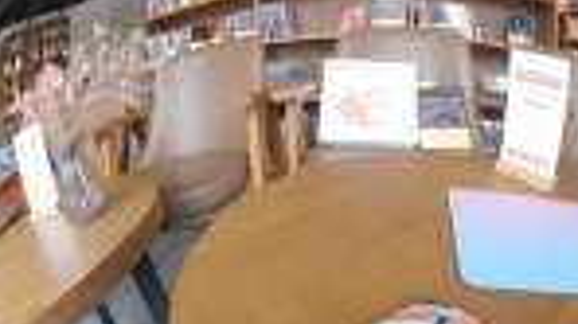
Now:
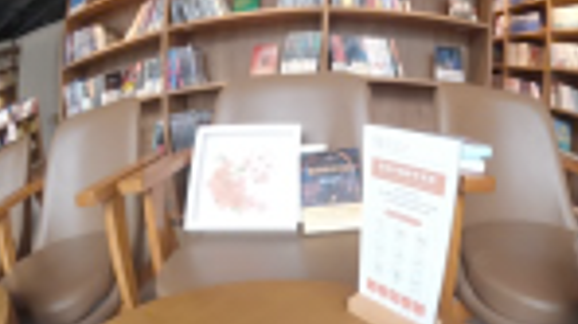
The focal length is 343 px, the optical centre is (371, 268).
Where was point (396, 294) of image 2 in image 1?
[528, 155]
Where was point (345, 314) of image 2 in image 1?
[492, 172]
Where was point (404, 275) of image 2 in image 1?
[535, 141]
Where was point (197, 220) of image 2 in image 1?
[328, 133]
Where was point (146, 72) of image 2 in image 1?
[236, 25]
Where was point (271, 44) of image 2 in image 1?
[357, 5]
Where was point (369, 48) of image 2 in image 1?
[450, 12]
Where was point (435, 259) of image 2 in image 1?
[556, 129]
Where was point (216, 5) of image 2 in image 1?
out of view
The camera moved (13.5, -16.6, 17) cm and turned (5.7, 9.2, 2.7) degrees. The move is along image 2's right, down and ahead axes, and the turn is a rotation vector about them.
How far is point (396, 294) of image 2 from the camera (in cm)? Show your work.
In image 1: (528, 155)
Lens distortion: too large to triangulate
Depth ~ 36.3 cm
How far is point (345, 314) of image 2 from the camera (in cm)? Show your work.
In image 1: (492, 172)
Lens distortion: too large to triangulate
Depth ~ 39.2 cm
